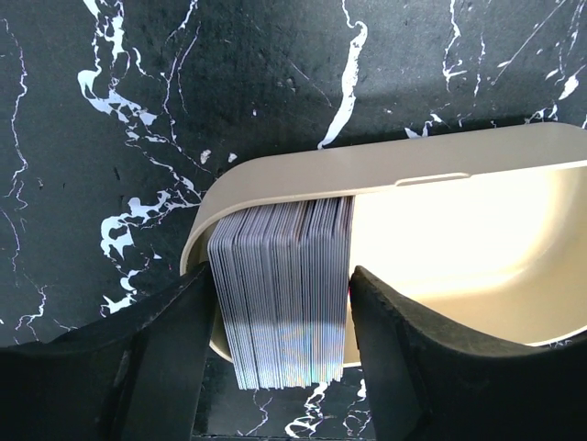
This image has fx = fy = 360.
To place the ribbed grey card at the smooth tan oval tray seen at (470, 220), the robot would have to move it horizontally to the right in the image.
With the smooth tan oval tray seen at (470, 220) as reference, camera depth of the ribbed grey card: closer.
